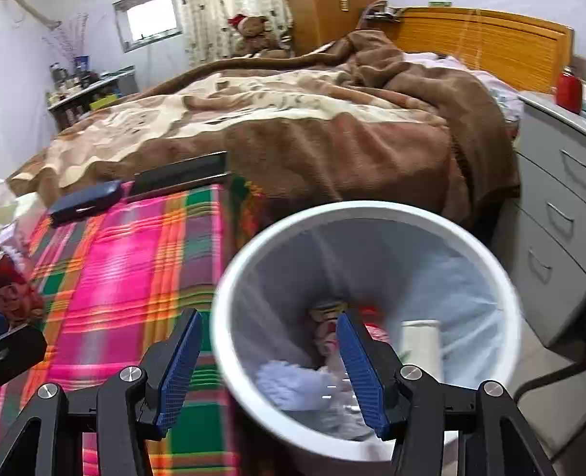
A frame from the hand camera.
1. Which is the more faraway one, the spot at (x=211, y=248) or the spot at (x=122, y=333)?
The spot at (x=211, y=248).
2. whether the spot at (x=166, y=93) is farther from the viewer than the white bin near (x=370, y=231)
Write 1 for yes and 0 for no.
1
3. How much farther from the camera is the spot at (x=322, y=168) than the spot at (x=228, y=282)? Say it as you would aloud.
Fourteen inches.
4. Checking: how far is the white bin near (x=370, y=231) from the spot at (x=142, y=397)? Say it as you would aloud.
Ten inches.
